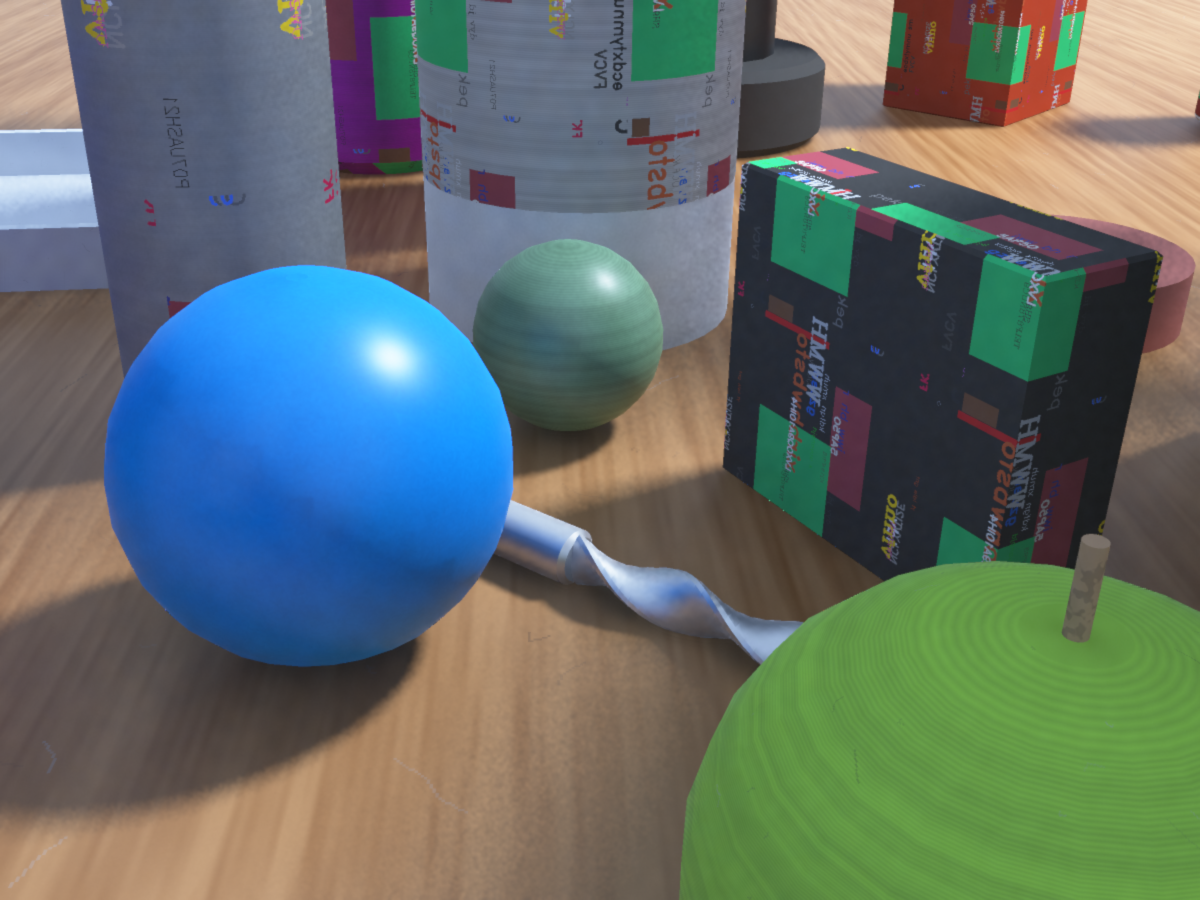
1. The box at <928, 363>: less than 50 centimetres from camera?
Yes
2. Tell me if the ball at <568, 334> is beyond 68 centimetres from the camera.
No
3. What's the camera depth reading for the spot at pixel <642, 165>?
Around 32.5 centimetres
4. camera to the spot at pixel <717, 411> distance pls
Around 31.8 centimetres
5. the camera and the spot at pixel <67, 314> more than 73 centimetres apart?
No
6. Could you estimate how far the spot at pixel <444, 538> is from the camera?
Around 19.8 centimetres
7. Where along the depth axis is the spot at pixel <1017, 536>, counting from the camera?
Around 22.2 centimetres
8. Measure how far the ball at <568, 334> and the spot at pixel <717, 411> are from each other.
Around 5.5 centimetres
